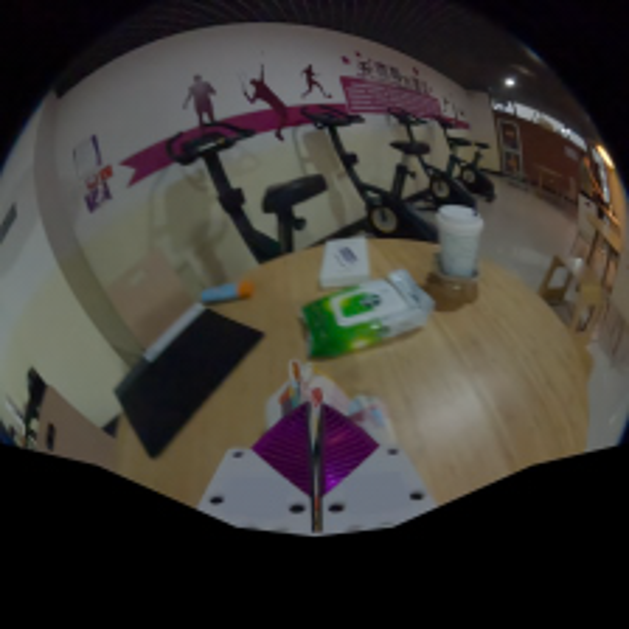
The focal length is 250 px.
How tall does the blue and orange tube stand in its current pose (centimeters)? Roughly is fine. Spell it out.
Two centimetres
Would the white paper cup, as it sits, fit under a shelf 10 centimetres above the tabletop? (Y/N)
N
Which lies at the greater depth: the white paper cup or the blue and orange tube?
The blue and orange tube
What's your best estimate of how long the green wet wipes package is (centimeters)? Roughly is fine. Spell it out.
Twenty centimetres
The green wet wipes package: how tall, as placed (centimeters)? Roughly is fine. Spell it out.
Five centimetres
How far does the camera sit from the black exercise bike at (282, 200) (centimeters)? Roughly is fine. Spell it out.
Eighty-six centimetres
